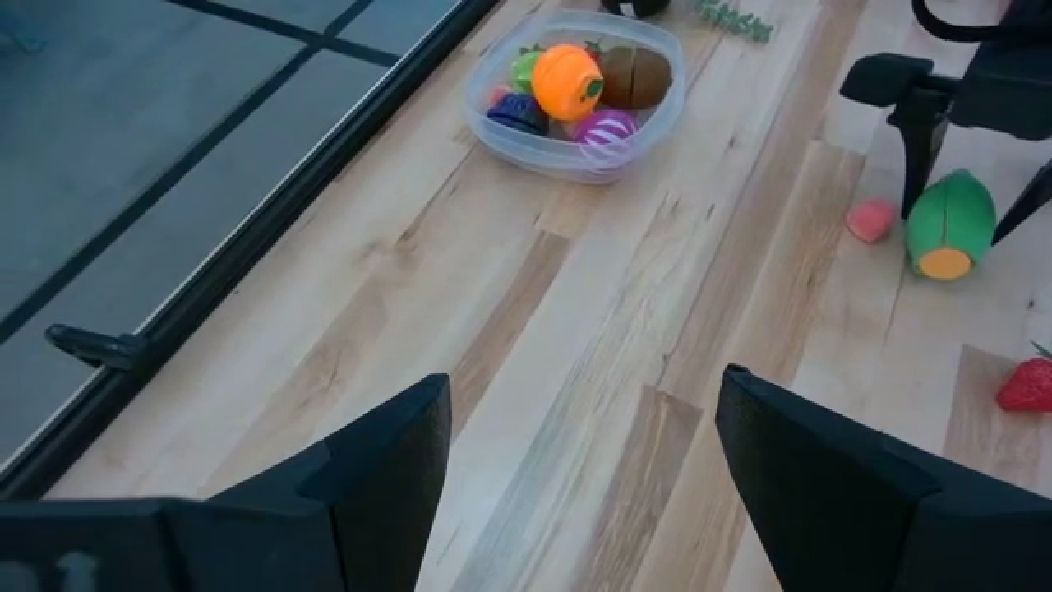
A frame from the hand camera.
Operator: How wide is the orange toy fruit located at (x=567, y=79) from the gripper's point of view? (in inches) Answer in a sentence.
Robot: The orange toy fruit located at (x=567, y=79) is roughly 2.1 inches across.
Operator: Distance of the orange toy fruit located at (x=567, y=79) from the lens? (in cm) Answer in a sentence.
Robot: Along the camera's viewing axis, the orange toy fruit located at (x=567, y=79) is 39.8 centimetres out.
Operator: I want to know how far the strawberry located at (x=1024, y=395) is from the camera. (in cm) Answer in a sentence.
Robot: Looking through the camera, the strawberry located at (x=1024, y=395) is about 30.5 centimetres away.
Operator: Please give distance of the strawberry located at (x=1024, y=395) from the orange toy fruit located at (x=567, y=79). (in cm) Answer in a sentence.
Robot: The vector from the strawberry located at (x=1024, y=395) to the orange toy fruit located at (x=567, y=79) has a length of 35.2 centimetres.
